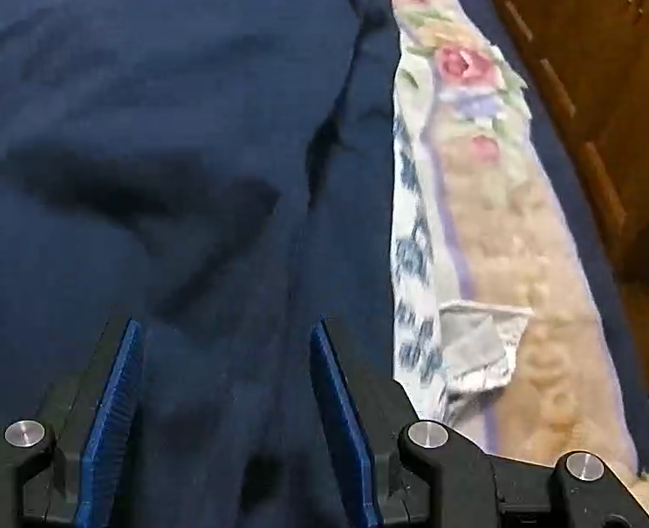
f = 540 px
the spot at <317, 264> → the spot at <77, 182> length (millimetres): 79
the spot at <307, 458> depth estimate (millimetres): 132
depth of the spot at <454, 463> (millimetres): 76
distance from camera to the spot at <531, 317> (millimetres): 490
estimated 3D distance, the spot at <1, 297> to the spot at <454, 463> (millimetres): 134
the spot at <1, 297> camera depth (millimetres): 141
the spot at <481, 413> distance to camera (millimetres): 420
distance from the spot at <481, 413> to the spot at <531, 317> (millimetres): 120
